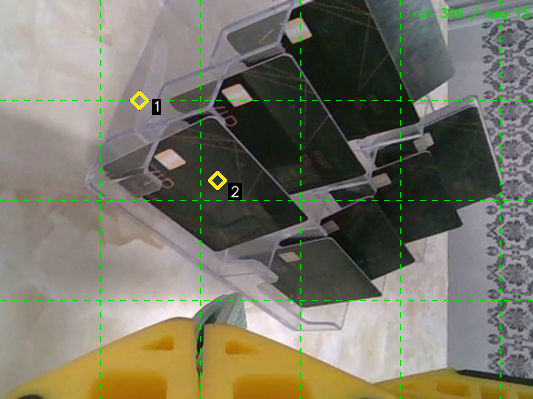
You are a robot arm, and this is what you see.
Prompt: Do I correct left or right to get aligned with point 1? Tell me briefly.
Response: Left, that's it.

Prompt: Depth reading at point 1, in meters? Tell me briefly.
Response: Its depth is about 0.208 m.

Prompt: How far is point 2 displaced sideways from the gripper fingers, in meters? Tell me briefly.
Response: Around 0.007 m to the right.

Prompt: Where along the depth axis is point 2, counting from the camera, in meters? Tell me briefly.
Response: I'd say 0.209 m.

